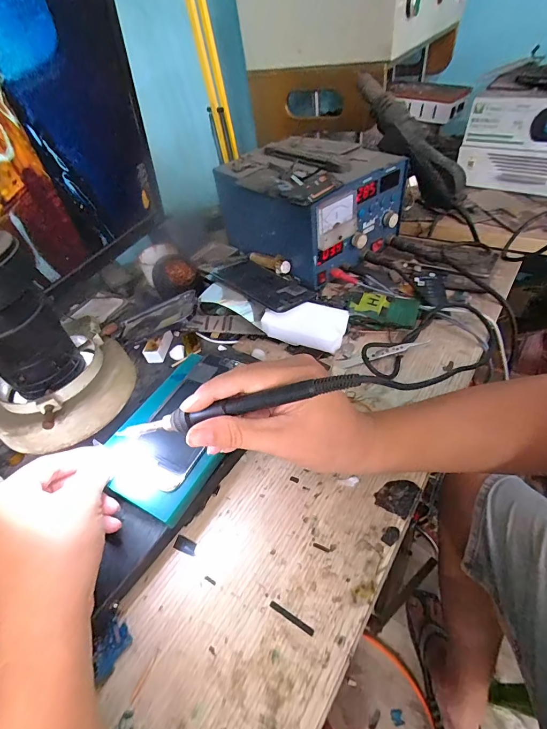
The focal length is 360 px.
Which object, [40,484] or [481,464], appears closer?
[40,484]

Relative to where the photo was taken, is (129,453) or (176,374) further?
(176,374)

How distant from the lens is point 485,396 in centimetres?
31.1

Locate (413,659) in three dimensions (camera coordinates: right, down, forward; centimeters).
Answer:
(31.0, 65.3, 80.6)

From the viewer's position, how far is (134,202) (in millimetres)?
551

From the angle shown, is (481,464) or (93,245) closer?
(481,464)

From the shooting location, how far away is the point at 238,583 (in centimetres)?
29.0

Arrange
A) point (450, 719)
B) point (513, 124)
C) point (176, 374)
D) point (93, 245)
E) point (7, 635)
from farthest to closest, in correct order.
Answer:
point (450, 719)
point (513, 124)
point (93, 245)
point (176, 374)
point (7, 635)

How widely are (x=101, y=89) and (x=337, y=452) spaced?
0.518 metres

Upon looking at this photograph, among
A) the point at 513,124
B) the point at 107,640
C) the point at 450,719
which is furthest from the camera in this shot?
the point at 450,719

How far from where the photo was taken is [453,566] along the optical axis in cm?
62.8

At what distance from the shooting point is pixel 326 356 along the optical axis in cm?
44.2

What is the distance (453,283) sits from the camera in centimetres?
49.5

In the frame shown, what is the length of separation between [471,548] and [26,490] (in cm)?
58.3

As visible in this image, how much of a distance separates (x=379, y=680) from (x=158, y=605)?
77.9 centimetres

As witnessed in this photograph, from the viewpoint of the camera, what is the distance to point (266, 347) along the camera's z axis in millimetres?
470

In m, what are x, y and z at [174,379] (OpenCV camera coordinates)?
(-0.109, 0.016, 0.402)

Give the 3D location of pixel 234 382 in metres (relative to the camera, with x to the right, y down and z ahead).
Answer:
(-0.029, 0.013, 0.270)

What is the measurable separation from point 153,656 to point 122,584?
54mm

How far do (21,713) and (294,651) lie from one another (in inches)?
6.39

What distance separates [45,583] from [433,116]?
3.227 ft

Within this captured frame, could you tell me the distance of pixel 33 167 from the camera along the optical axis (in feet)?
1.340

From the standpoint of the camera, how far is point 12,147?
0.382 m
